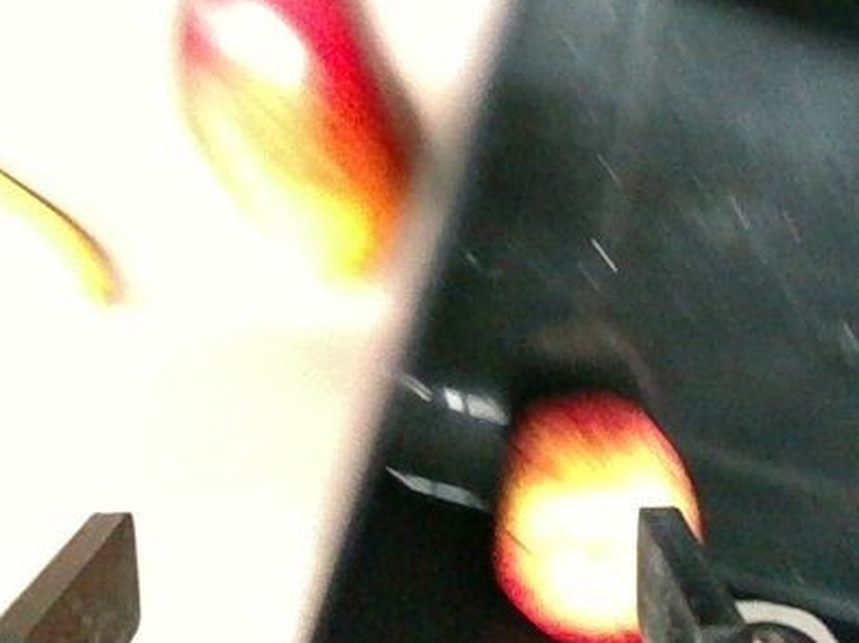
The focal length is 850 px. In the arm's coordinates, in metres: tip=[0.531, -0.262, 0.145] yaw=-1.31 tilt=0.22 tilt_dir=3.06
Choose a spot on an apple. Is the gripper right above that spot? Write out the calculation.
Apple: pixel (591, 460)
Spot straight below the gripper: (446, 257)
Offset right in the image ≈ 0.048 m
Offset up in the image ≈ -0.047 m
Image right, in the arm's axes = (cos(yaw), sin(yaw)) = (cos(-1.31), sin(-1.31)) = (0.258, -0.966)
Image up, in the arm's axes = (-sin(yaw), cos(yaw)) = (0.966, 0.258)
Move = offset right × image right + offset up × image up = 0.048 × (0.258, -0.966) + (-0.047) × (0.966, 0.258) = (-0.033, -0.058) m
Target = tip + move = (0.531, -0.262) + (-0.033, -0.058) = (0.498, -0.320) m
Length of the move = √((-0.033)² + (-0.058)²) = 0.067 m
Lined up (within 0.02 m)? 0.067 ≥ 0.02, so no
